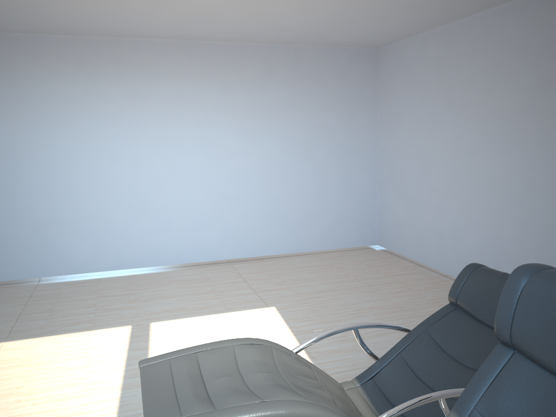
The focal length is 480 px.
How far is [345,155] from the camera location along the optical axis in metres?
6.99

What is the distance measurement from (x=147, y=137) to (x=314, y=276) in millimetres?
2731

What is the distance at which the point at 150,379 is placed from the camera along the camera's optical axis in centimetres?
207

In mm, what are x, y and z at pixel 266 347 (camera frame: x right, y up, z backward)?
(-55, -683, -2372)

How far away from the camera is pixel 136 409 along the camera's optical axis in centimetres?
307

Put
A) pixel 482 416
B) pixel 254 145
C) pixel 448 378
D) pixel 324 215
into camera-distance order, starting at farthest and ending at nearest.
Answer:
pixel 324 215
pixel 254 145
pixel 448 378
pixel 482 416

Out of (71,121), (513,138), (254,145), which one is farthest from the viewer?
(254,145)

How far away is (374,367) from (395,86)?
190 inches

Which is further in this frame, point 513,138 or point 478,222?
point 478,222

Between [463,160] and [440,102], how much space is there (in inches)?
31.9

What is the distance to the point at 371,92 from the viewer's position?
697 centimetres

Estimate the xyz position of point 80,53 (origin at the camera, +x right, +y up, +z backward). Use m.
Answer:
(-2.35, 1.85, -5.74)

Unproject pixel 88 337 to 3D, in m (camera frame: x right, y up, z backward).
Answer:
(-1.66, -1.13, -4.20)

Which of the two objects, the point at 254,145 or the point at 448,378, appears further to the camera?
the point at 254,145

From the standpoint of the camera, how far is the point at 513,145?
184 inches

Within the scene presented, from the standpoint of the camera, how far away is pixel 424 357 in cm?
254

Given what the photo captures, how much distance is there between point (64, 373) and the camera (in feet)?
11.7

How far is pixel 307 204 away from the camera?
272 inches

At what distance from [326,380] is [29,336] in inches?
120

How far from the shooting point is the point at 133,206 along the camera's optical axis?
617cm

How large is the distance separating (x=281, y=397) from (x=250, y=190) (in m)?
4.86

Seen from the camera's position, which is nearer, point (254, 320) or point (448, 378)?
point (448, 378)

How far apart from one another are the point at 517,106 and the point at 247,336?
333cm
